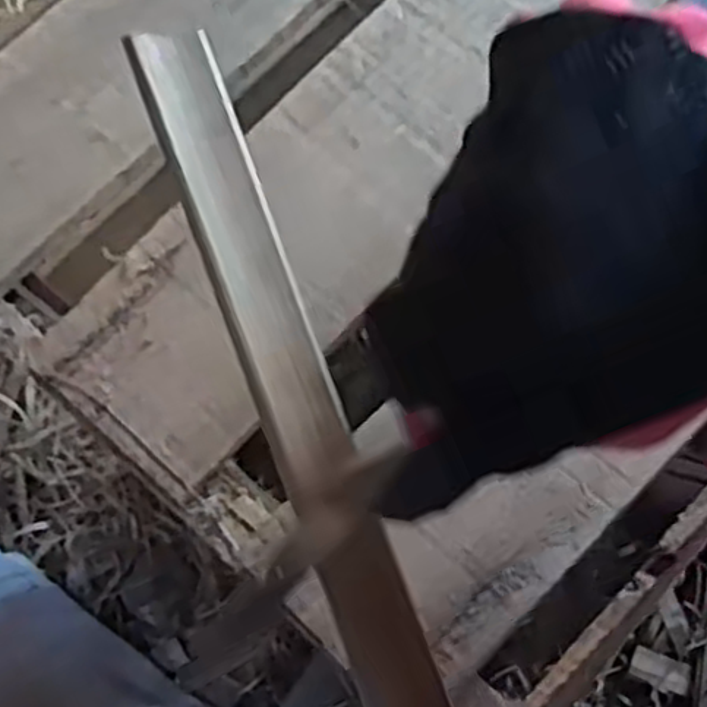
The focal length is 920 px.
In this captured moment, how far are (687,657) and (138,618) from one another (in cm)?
40.8

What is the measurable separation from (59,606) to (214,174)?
48.8cm

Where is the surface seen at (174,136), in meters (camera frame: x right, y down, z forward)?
(-0.048, -0.058, 0.279)

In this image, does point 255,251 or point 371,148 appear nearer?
point 255,251

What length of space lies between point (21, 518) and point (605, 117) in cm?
65.6

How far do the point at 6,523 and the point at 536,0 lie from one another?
571 millimetres

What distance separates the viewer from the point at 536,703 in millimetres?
290

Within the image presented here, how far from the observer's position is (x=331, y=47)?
0.408m

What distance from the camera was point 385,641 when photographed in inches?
9.65

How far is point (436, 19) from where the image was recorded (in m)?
0.404

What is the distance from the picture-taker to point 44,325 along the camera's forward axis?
40.1 centimetres

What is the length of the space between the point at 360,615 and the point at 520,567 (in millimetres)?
78

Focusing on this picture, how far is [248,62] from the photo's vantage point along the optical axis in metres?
0.414

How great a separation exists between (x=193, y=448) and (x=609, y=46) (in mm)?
206

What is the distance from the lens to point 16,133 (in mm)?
430

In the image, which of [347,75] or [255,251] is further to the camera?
[347,75]

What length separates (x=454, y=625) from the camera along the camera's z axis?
29.9 cm

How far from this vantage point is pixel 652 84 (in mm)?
211

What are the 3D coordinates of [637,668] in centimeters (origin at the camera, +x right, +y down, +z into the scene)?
(20.2, 22.4, 61.3)

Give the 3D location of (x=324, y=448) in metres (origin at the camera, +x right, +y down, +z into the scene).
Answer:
(-0.008, 0.027, 0.261)
